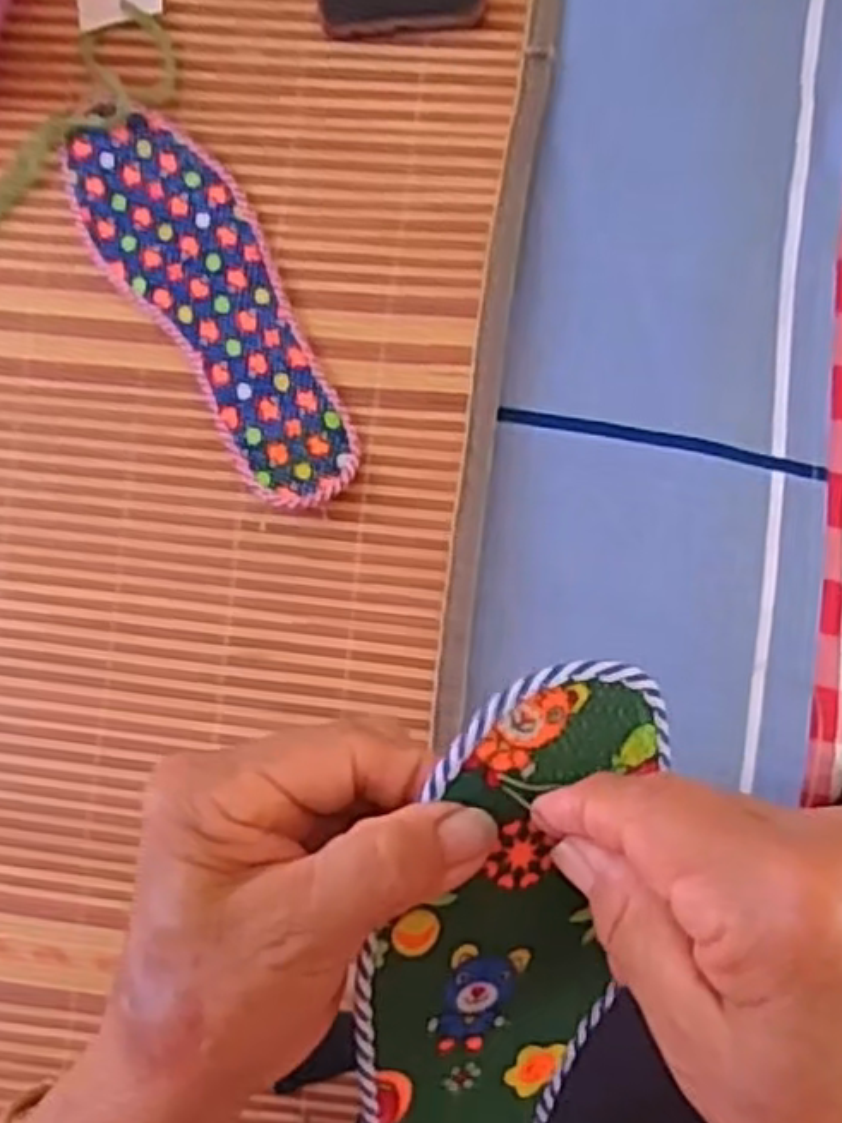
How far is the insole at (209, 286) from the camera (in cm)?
50.8
